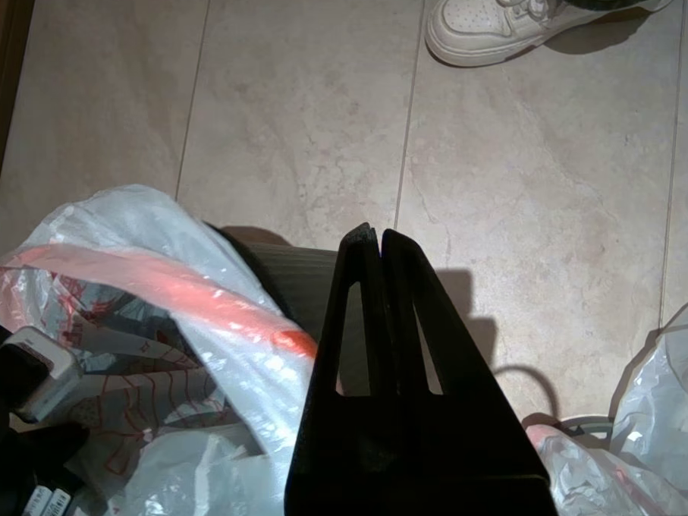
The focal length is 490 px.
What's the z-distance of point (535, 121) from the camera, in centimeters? ~57.4 centimeters.
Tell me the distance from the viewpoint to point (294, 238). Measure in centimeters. ~62.8 centimeters.
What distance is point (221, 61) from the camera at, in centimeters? ~67.1 centimeters.
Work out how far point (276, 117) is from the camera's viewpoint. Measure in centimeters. ~64.6 centimeters.
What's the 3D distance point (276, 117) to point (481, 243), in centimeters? ~31.0 centimeters.
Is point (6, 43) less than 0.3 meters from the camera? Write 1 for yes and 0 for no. 0
